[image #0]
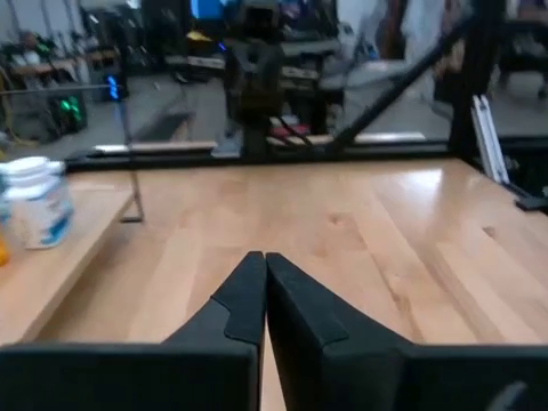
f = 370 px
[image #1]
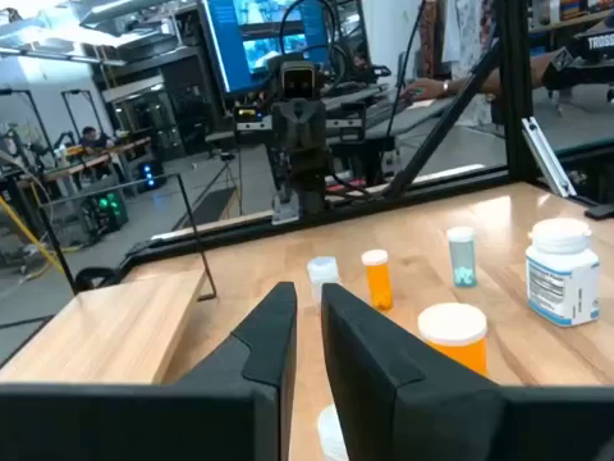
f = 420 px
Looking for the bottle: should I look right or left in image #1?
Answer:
Right.
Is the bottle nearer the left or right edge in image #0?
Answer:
Left.
